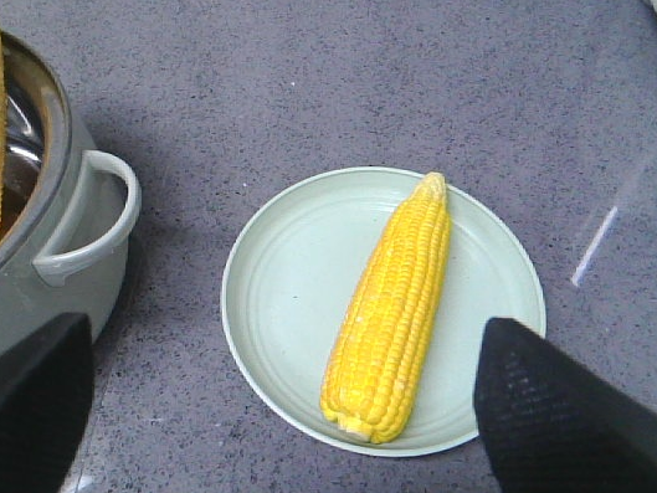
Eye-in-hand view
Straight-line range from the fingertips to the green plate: 29.6 centimeters.
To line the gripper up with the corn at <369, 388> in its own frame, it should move 4.0 centimeters right and 13.5 centimeters down.
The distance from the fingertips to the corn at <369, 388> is 21.7 centimeters.
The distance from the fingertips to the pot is 20.0 centimeters.
